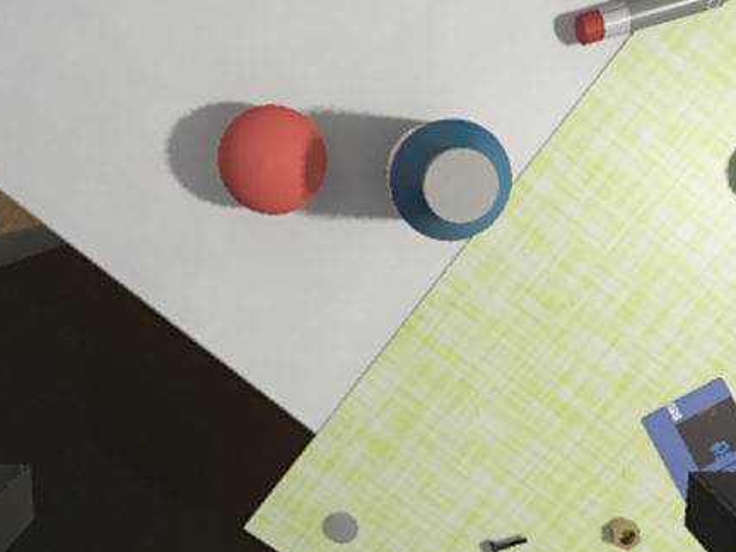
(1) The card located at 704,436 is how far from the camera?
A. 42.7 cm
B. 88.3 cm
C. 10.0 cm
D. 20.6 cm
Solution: A
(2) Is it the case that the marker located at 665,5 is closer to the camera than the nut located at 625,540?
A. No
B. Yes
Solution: B
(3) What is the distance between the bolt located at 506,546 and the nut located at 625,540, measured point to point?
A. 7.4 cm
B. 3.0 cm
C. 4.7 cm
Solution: A
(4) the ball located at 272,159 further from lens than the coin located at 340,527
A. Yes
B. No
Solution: B
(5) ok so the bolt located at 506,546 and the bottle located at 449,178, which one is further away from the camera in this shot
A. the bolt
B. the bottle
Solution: A
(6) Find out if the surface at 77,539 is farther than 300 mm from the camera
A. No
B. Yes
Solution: B
